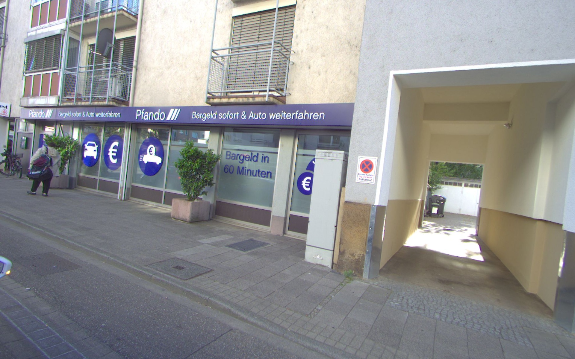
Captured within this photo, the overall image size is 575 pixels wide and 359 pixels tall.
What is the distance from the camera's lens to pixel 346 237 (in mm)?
4714

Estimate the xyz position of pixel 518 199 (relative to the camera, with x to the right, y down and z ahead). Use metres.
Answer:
(4.84, 0.23, 6.23)

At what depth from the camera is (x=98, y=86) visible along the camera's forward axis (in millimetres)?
9669

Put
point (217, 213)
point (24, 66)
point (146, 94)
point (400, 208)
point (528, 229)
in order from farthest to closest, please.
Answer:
point (24, 66), point (146, 94), point (217, 213), point (400, 208), point (528, 229)

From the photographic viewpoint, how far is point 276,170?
704cm

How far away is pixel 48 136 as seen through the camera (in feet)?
34.6

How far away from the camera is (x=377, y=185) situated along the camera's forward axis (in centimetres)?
456

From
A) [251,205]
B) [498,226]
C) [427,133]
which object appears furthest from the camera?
[427,133]

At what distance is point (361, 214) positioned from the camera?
4605mm

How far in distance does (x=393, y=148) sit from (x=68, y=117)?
448 inches

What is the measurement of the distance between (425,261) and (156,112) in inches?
309

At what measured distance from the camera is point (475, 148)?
12.7 m

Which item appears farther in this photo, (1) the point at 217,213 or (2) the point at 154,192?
(2) the point at 154,192

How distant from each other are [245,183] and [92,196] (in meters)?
6.07

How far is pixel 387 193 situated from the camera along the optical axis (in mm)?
4664

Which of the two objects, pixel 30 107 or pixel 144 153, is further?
pixel 30 107

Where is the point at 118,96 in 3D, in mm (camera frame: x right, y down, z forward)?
(-5486, -2823, 9533)

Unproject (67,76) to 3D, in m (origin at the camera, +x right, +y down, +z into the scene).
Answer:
(-8.00, -3.88, 10.68)

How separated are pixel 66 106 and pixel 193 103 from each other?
562 centimetres

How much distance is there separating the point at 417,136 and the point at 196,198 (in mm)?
6208

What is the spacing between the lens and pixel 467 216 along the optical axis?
2435cm

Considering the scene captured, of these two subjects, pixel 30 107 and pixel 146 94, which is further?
pixel 30 107

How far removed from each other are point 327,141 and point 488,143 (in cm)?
818
